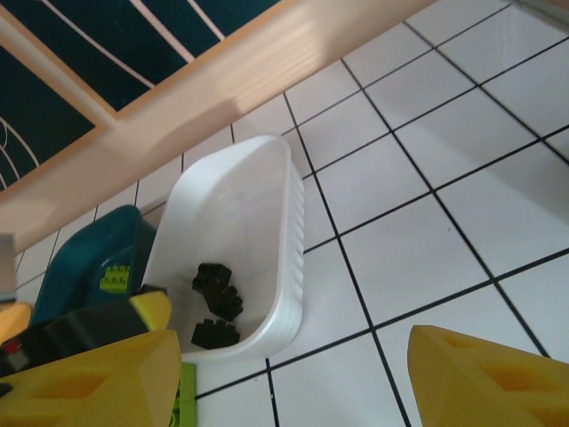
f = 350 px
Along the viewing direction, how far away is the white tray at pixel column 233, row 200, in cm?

45.9 cm

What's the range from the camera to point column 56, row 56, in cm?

46.8 cm

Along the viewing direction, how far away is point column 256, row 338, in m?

0.260 m

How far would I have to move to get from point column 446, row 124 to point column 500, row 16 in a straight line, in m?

0.176 m

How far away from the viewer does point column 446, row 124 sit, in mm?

366 mm

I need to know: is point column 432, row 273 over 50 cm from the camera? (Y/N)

N

